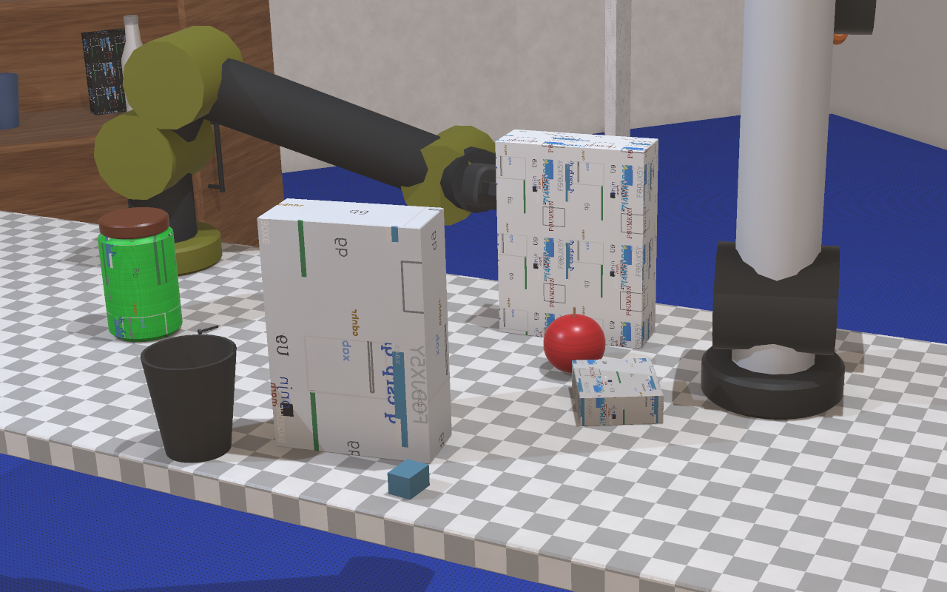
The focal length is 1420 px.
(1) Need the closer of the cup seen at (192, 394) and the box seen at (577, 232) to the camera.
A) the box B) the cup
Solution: B
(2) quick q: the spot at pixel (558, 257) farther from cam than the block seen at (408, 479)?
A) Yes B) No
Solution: A
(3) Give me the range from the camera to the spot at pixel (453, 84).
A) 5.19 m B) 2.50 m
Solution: A
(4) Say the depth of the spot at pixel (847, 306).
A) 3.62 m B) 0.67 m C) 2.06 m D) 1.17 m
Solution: A
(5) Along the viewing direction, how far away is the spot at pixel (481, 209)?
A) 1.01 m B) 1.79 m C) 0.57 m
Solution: B
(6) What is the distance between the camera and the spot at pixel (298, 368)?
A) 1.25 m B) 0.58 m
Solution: A
